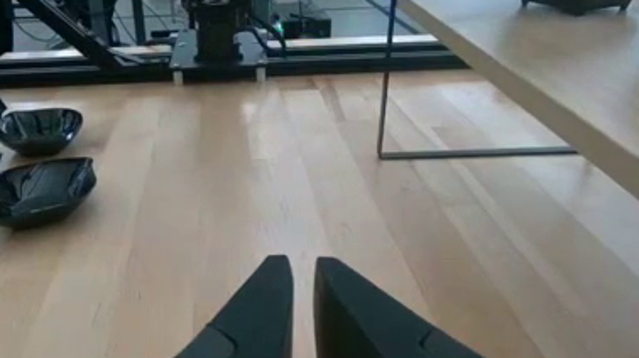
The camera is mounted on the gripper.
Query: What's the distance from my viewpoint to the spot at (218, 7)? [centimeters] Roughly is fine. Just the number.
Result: 68
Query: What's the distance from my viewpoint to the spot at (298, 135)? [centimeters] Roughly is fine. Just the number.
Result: 58
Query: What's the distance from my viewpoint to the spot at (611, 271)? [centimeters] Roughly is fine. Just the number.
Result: 40
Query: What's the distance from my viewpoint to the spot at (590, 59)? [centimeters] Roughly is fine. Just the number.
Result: 37
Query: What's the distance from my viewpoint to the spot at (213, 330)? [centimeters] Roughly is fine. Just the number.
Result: 7
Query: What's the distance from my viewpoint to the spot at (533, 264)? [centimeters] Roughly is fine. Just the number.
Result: 40
